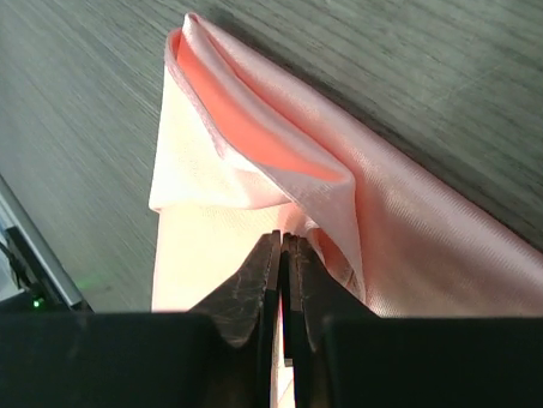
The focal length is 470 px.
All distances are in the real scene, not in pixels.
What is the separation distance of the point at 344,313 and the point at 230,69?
8.6 cm

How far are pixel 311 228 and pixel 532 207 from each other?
57 millimetres

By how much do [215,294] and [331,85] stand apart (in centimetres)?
6.4

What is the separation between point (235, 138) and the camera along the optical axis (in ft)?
0.443

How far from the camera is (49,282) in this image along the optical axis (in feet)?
1.438

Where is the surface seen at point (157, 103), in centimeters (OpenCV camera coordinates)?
(-4.7, -4.2, 19.6)

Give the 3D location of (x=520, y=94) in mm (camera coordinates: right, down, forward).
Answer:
(49, -22, 89)

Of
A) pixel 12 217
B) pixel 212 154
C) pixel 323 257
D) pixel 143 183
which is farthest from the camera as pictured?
pixel 12 217

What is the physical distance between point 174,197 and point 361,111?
0.265 feet

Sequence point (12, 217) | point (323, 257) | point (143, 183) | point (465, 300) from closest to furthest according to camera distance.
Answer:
point (465, 300) < point (323, 257) < point (143, 183) < point (12, 217)

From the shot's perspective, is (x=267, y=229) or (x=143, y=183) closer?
(x=267, y=229)

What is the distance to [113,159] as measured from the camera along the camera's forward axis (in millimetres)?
249

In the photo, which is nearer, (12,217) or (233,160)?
(233,160)

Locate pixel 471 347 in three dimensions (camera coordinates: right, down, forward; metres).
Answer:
(0.014, 0.010, 0.032)

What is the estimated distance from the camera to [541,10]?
82mm

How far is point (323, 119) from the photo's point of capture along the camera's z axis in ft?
0.400

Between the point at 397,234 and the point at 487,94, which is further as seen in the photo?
the point at 397,234

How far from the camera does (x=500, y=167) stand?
0.098 metres

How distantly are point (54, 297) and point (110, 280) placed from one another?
14.8cm

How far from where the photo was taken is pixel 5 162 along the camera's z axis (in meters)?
0.430

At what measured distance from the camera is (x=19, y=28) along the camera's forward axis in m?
0.291

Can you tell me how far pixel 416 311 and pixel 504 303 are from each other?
24 millimetres

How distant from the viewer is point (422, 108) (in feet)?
0.350
